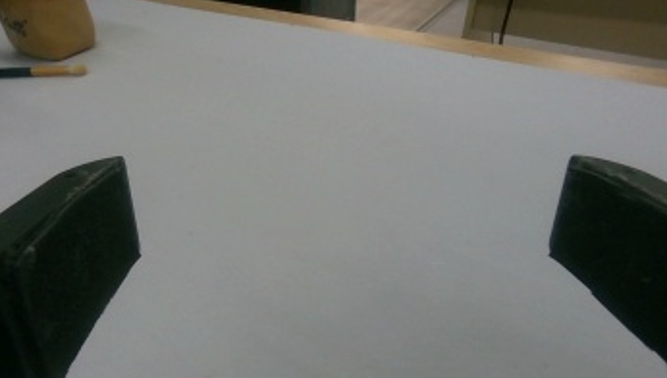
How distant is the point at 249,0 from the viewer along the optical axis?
146.3cm

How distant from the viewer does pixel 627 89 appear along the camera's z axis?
1.130 ft

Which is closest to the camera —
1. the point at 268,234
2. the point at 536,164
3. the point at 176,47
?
the point at 268,234

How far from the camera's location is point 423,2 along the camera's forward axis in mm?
2986

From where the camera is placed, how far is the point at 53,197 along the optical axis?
0.068 metres

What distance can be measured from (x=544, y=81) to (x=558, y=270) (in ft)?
0.705

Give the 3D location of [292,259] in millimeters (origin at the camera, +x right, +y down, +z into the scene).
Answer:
(-20, 34, 204)

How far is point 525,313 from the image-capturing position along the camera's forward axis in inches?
7.15

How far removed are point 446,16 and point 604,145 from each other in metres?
2.759

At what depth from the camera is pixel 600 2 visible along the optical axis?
129.4 centimetres

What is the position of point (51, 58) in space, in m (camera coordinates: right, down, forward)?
(-0.276, -0.127, 0.391)

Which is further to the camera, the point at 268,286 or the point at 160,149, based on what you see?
the point at 160,149

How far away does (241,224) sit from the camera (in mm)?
223

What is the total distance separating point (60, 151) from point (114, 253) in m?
0.245

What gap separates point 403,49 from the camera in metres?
0.417

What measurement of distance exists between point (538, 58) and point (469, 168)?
25.6 centimetres

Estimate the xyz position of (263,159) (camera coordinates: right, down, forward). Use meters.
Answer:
(-0.046, -0.019, 0.269)

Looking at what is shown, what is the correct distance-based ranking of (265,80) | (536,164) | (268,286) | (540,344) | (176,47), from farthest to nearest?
(176,47)
(265,80)
(536,164)
(268,286)
(540,344)

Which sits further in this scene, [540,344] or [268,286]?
[268,286]

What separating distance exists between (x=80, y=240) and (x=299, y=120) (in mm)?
247

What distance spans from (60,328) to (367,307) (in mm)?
136

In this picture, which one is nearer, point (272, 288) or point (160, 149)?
point (272, 288)

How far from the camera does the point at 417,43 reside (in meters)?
0.482
